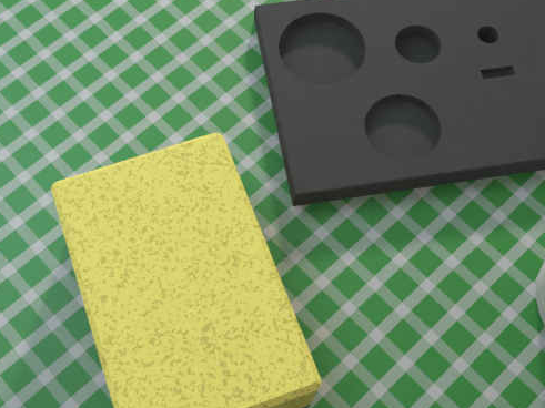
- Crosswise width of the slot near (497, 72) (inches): 0.2 in
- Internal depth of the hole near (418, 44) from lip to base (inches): 0.3 in
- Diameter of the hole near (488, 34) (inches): 0.4 in
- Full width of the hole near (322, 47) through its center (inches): 1.4 in
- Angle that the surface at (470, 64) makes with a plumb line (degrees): 90°
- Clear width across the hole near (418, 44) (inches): 0.8 in
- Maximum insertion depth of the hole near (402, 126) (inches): 0.2 in
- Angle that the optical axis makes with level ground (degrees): 65°
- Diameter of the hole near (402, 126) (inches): 1.2 in
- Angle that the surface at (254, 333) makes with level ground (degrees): 0°
